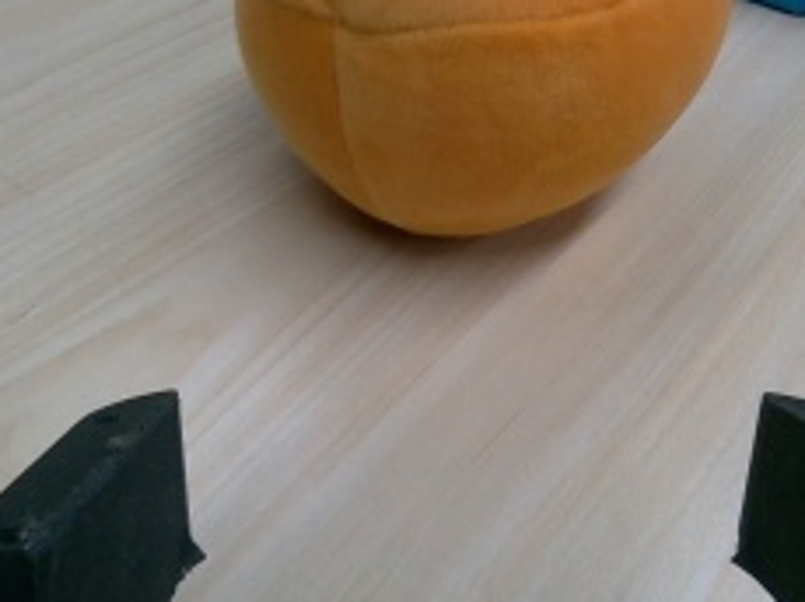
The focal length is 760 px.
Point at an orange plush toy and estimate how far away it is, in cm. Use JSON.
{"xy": [467, 85], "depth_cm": 16.2}
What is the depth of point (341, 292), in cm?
21.1
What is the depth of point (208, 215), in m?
0.23
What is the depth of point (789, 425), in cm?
9.0
